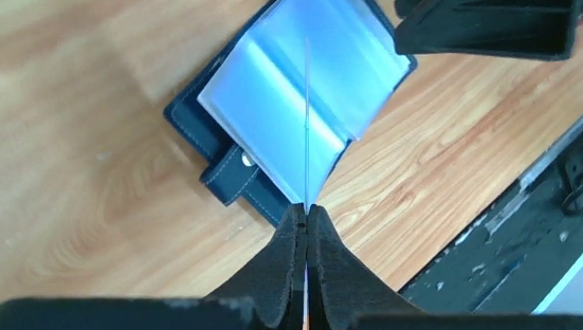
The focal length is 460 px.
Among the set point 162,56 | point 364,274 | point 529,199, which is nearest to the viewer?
point 364,274

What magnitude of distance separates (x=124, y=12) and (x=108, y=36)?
1.6 centimetres

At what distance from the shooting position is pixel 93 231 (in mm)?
248

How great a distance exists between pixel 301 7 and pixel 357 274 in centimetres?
21.9

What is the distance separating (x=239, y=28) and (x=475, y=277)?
277mm

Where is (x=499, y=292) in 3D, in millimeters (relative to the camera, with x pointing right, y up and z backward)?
(181, -110, -388)

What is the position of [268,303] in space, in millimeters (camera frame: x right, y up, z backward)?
(-4, -22, -75)

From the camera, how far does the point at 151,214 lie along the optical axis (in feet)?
0.85

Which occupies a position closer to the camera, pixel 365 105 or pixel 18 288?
pixel 18 288

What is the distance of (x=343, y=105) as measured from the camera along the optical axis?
0.959 feet

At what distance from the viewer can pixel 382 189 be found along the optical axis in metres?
0.33

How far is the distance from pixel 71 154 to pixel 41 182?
0.02 metres

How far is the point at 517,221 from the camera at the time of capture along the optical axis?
1.292 ft

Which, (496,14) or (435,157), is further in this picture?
(435,157)

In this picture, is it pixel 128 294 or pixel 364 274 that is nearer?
pixel 364 274

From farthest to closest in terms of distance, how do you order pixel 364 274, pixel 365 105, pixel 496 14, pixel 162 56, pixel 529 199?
pixel 529 199
pixel 365 105
pixel 162 56
pixel 496 14
pixel 364 274

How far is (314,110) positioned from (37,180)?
0.513ft

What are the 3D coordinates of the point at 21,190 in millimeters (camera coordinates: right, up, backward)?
(-134, -13, -232)

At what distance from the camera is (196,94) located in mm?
248

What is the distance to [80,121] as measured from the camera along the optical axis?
24.0 cm

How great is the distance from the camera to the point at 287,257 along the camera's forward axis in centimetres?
9.8

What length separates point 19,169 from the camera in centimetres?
23.1

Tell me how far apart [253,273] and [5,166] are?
192 mm
